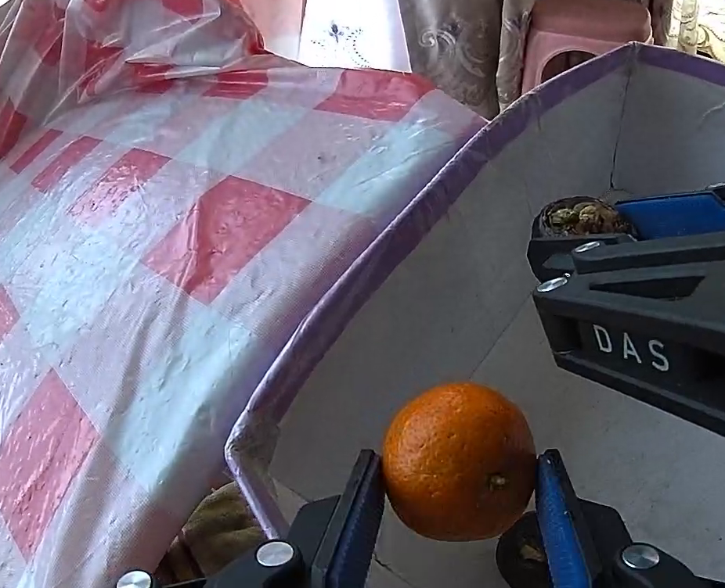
- How far is the spot at pixel (x=665, y=527) from where the picture was taken?
a) 5 centimeters
b) 17 centimeters
c) 9 centimeters
d) 30 centimeters
- b
- Camera-wise, the spot at pixel (x=442, y=170) or the spot at pixel (x=706, y=389), which is closer?
a) the spot at pixel (x=442, y=170)
b) the spot at pixel (x=706, y=389)
- b
- How far away from the viewer does the spot at pixel (x=535, y=428) sit?
a) 22 centimeters
b) 14 centimeters
- a
